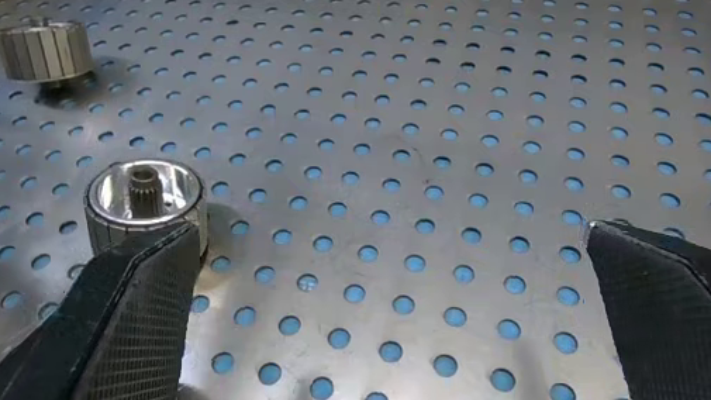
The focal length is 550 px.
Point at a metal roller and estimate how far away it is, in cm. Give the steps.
Pixel: (45, 52)
Endpoints: (4, 63), (88, 38)
Size in the image = sqrt((88 - 4)^2 + (63 - 38)^2) = 88 px
Physical size ≈ 3.6 cm
Depth = focal length * physical size / size in the image = 550 * 3.6 / 88 = 22.5 cm
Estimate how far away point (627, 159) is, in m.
0.191
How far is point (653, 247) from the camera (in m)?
0.081
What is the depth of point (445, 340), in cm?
15.2
